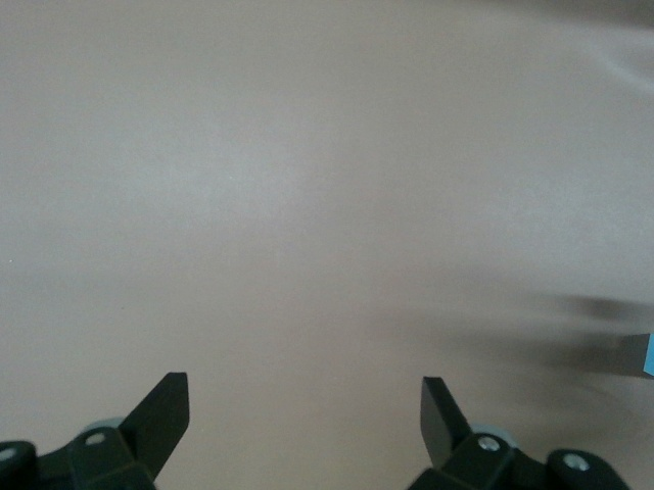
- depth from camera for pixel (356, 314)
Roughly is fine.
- 61 centimetres
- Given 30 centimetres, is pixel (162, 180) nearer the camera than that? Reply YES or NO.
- NO
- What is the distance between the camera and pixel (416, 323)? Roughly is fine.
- 60 centimetres
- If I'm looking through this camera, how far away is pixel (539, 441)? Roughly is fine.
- 60 centimetres
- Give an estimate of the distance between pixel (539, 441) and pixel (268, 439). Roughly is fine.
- 42 centimetres
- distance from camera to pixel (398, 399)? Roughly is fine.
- 61 centimetres
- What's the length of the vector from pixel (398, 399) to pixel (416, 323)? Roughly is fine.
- 12 centimetres
